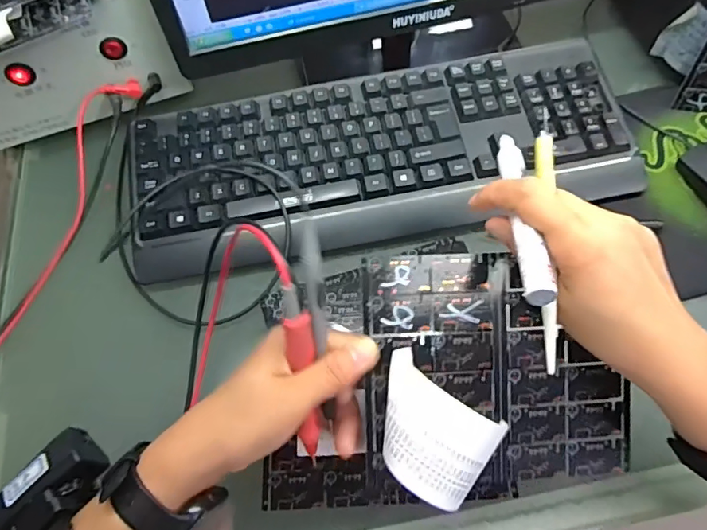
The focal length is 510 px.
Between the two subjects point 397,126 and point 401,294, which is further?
point 397,126

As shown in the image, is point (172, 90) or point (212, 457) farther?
point (172, 90)

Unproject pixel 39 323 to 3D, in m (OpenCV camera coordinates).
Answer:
(-0.255, 0.047, 0.411)

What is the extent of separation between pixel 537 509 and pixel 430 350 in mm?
144

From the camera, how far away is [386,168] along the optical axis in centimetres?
43.1

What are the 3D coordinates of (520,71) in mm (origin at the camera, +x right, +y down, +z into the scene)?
(152, -177, 462)

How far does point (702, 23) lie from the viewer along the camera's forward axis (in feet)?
1.454

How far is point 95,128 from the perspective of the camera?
19.47 inches

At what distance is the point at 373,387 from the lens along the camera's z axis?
0.305 meters

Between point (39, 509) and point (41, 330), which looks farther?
point (41, 330)

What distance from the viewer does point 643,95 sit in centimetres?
49.8

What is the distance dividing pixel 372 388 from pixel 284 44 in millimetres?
336

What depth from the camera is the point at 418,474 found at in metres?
0.277

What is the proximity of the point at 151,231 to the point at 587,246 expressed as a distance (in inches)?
12.77

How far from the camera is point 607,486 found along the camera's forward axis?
1.133 feet

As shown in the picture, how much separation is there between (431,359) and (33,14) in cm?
39.1

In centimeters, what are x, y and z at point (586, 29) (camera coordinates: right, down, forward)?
(24.9, -25.2, 54.1)

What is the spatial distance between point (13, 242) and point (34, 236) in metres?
0.017

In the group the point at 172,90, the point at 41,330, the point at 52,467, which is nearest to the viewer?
the point at 52,467

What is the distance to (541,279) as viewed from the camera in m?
0.255

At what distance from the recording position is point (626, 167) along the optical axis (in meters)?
0.437

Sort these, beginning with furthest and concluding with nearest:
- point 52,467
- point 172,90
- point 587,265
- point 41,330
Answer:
point 172,90 → point 41,330 → point 52,467 → point 587,265

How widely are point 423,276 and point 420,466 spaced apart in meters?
0.107
